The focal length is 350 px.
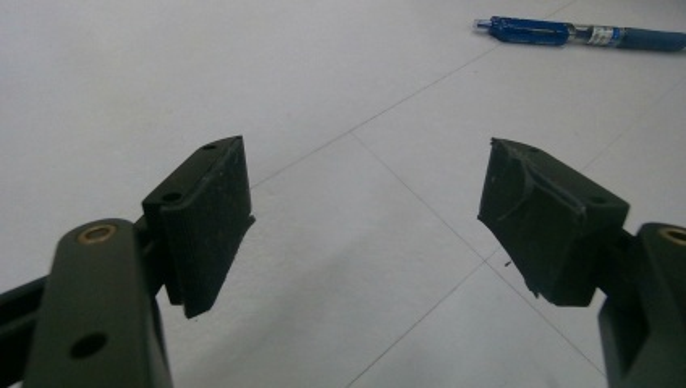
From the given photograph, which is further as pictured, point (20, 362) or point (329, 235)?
point (329, 235)

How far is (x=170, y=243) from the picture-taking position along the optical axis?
0.241 ft

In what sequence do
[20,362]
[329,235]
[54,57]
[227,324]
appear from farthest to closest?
[54,57], [329,235], [227,324], [20,362]

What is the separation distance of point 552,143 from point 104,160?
0.233 meters

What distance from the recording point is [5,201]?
0.160 m

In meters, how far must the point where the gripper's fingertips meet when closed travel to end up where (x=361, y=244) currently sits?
0.053

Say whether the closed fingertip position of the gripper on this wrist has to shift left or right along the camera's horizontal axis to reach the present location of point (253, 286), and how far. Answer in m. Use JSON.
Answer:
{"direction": "left", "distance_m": 0.041}

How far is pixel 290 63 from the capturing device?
0.713 feet

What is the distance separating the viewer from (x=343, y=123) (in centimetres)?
19.2

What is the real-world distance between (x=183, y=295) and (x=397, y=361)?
0.278ft

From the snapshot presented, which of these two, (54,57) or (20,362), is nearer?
(20,362)

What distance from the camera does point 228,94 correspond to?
201mm

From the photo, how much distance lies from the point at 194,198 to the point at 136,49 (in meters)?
0.199

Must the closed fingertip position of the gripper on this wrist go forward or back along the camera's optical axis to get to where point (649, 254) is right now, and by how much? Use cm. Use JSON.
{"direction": "back", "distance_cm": 4.3}

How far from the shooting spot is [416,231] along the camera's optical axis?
0.158 m

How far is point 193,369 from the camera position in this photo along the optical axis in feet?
0.413

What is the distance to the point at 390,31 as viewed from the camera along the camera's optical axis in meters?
0.238

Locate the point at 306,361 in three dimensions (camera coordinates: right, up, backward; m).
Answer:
(-0.013, -0.061, -0.128)

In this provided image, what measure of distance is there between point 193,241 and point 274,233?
82mm

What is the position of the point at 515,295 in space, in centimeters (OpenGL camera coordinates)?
(7.1, -4.1, -14.4)

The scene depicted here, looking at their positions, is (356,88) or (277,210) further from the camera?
(356,88)

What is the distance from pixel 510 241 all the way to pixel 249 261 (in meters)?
0.101

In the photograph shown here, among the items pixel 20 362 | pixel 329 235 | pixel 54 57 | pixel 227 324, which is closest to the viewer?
pixel 20 362

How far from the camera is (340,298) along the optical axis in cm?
14.1

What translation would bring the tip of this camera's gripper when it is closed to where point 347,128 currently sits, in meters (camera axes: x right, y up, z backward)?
(-0.003, 0.031, -0.083)

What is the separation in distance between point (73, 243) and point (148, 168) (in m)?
0.115

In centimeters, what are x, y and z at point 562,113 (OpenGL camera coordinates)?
(12.6, 4.6, -20.1)
